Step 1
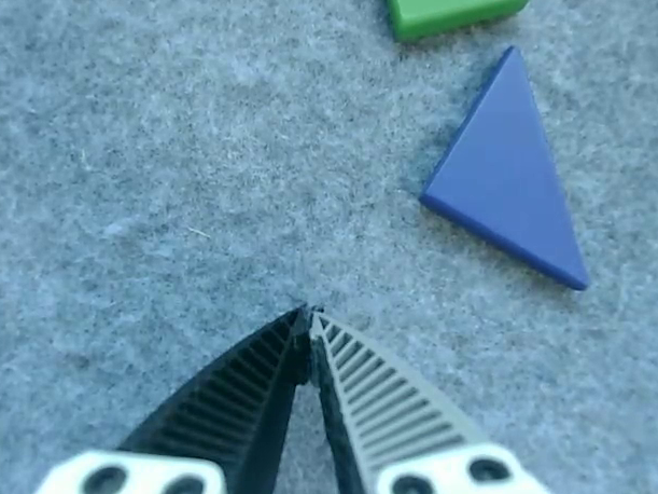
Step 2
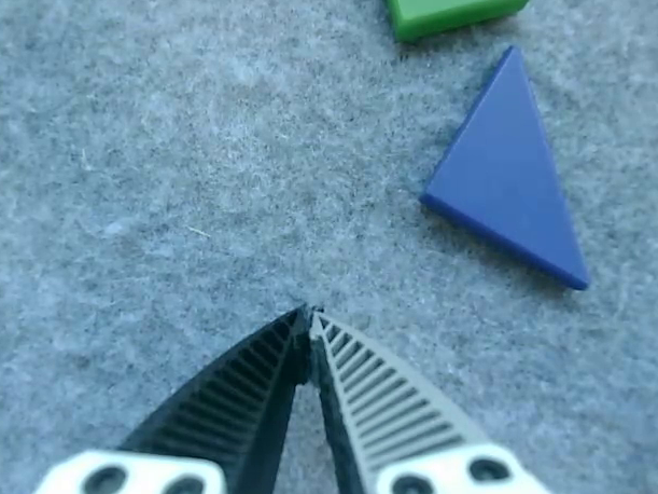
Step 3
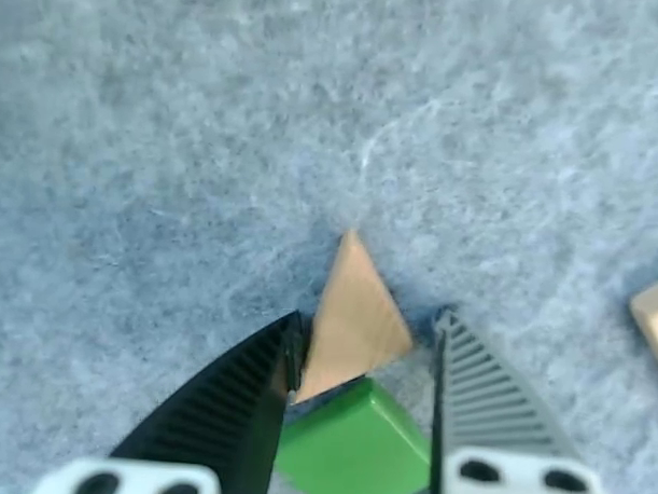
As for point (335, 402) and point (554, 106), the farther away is point (335, 402).
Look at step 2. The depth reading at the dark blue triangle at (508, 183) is 4.8in.
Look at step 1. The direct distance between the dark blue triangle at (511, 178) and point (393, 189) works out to 1.2in.
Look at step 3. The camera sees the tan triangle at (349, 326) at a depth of 4.1in.
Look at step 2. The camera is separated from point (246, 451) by 3.2in.
